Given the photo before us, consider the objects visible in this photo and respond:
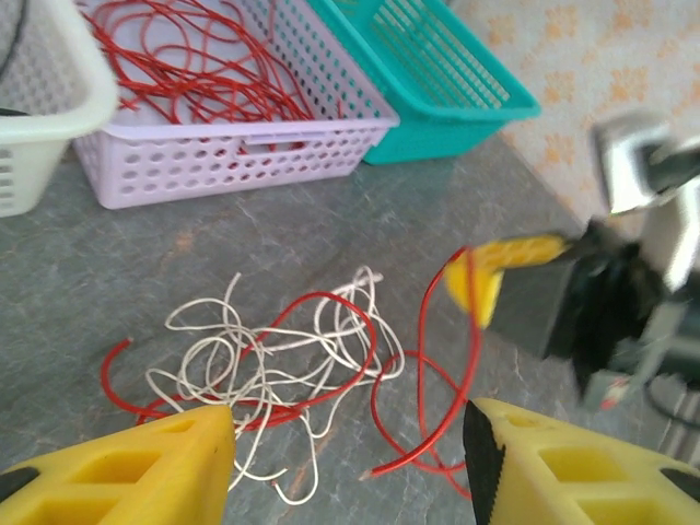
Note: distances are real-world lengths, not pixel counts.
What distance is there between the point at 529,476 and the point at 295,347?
9.89 inches

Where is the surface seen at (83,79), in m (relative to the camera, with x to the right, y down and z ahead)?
(-0.133, -0.094, 0.217)

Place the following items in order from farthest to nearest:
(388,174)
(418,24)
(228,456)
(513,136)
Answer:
1. (513,136)
2. (418,24)
3. (388,174)
4. (228,456)

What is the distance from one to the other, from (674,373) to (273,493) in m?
0.219

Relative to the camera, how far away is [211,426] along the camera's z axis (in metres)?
0.079

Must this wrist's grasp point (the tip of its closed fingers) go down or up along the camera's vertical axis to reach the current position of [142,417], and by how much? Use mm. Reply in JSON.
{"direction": "down", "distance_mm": 49}

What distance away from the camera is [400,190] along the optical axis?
47.1 cm

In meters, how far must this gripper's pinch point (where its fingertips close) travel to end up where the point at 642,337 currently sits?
0.155

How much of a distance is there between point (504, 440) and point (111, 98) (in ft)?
0.757

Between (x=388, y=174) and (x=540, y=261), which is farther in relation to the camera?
(x=388, y=174)

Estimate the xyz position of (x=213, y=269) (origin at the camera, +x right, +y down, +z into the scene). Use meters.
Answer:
(-0.094, 0.004, 0.308)

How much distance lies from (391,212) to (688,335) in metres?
0.282

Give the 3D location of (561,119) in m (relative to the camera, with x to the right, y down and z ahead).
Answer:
(0.342, -0.227, 0.673)

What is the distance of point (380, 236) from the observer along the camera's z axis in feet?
1.351

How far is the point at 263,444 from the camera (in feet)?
0.837

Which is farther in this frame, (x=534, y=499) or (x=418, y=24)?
(x=418, y=24)

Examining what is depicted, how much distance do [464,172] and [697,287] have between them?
38.6cm

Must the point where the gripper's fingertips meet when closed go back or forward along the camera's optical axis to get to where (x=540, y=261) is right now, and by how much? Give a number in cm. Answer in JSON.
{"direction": "forward", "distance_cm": 12.3}

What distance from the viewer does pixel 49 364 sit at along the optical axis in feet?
0.750

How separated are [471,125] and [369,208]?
147 millimetres

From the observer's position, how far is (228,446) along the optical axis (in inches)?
3.41

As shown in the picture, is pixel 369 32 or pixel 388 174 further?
pixel 369 32

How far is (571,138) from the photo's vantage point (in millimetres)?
669

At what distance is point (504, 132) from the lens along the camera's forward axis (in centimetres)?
74.5

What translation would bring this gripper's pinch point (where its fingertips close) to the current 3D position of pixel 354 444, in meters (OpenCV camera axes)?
(0.006, 0.084, 0.188)

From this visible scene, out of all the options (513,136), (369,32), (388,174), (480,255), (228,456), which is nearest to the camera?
(228,456)

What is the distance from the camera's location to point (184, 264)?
30.0 centimetres
